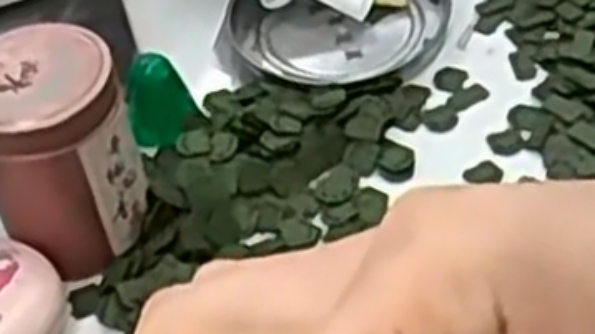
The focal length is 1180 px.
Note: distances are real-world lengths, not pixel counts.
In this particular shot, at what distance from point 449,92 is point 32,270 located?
15.0 cm

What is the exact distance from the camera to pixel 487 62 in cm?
40.7

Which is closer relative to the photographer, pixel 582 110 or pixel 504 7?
pixel 582 110

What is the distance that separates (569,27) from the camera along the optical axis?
15.97 inches

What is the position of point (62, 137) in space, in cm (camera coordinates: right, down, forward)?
(-6.3, -0.8, 32.2)

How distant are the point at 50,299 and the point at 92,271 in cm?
2.4

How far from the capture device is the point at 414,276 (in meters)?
0.165

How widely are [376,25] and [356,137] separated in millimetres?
70

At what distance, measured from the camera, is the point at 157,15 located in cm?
48.0

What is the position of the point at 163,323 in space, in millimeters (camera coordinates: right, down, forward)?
(-21, 25, 190)

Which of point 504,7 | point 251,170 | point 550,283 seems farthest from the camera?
point 504,7

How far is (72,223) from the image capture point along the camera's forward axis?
352 mm

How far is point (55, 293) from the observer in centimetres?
33.9

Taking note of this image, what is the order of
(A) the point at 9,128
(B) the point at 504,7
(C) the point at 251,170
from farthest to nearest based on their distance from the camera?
(B) the point at 504,7 → (C) the point at 251,170 → (A) the point at 9,128

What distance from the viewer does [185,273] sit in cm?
35.0

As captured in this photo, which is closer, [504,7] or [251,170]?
[251,170]

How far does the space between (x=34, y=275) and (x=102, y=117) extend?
0.050 meters

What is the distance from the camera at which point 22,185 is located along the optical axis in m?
0.345

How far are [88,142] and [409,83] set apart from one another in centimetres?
12.2

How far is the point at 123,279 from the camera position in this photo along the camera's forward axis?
1.146 ft

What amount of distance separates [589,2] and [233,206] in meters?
0.150

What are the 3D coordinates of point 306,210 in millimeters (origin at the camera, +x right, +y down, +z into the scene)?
(3, 13, 365)

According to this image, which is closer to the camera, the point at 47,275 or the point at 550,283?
the point at 550,283
